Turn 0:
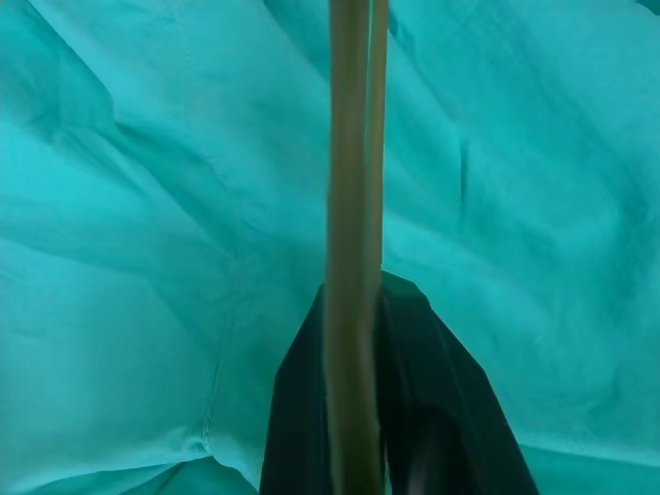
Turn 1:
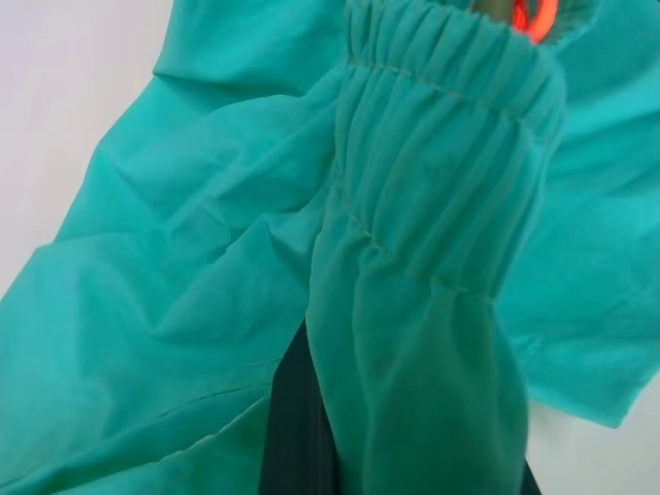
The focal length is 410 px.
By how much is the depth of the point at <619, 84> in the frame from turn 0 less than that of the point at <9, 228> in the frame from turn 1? 5.1 cm.
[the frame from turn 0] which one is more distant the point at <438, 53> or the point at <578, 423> The point at <438, 53>.
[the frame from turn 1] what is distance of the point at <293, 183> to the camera 11.4 cm.
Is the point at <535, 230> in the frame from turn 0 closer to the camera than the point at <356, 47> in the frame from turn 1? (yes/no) No.
